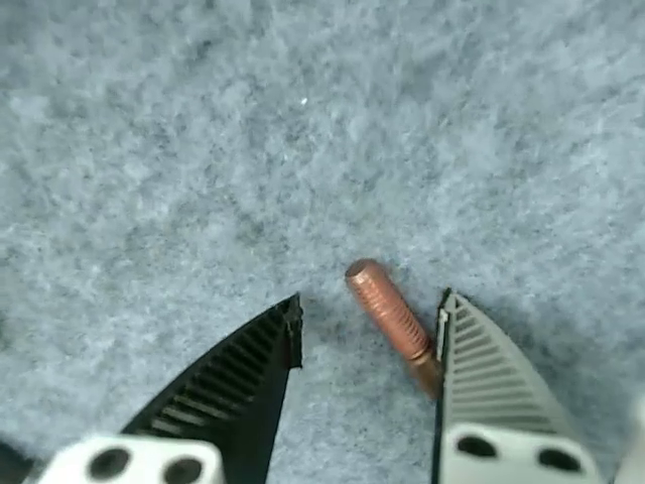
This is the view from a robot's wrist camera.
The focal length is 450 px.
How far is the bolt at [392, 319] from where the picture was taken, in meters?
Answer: 0.12 m.
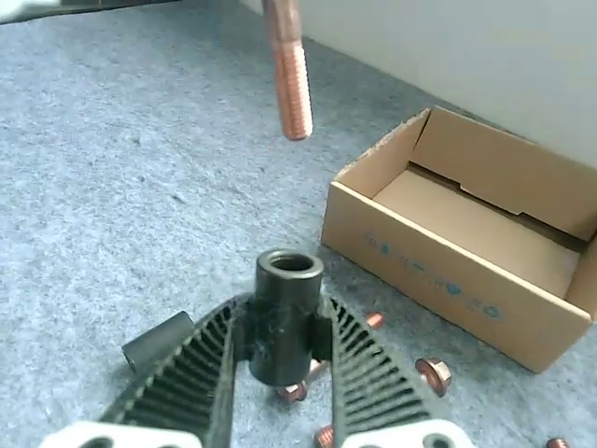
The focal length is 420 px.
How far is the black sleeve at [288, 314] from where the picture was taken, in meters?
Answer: 0.11 m.
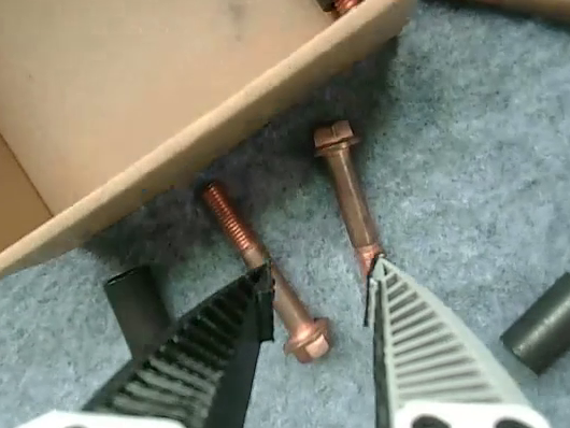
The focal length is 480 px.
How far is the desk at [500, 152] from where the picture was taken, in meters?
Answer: 0.17 m.
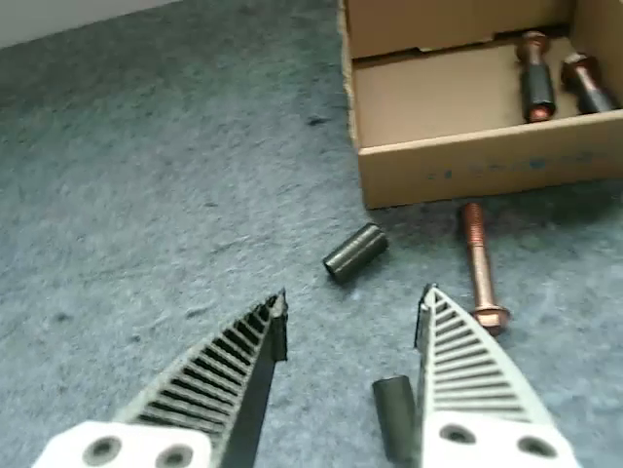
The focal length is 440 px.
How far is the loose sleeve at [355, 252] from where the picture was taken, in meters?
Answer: 0.23 m.
